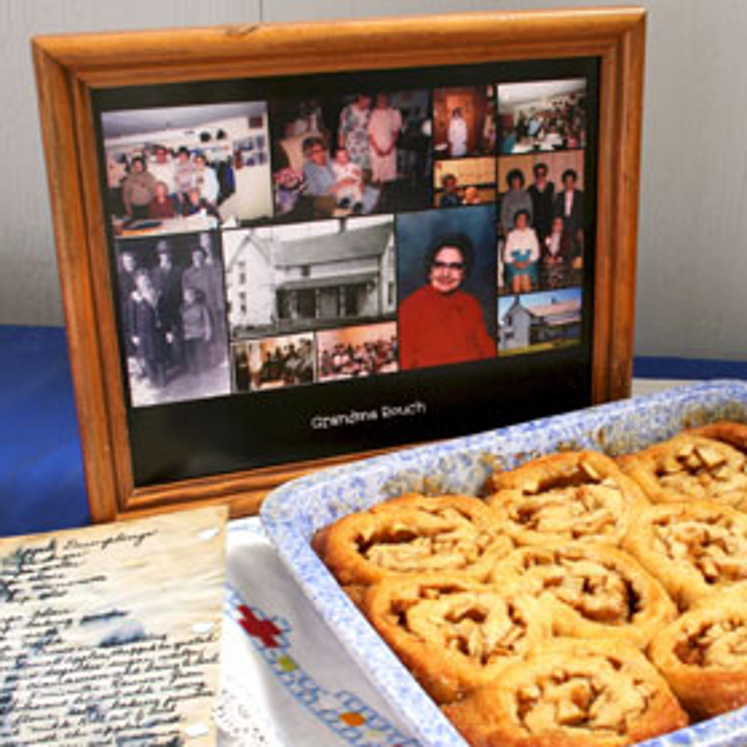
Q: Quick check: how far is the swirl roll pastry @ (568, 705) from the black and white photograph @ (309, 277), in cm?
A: 28.3 centimetres
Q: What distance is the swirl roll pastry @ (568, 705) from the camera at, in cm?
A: 89.3 centimetres
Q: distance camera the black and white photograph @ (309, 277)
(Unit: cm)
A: 104.5 centimetres
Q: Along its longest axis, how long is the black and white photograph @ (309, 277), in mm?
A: 87 millimetres
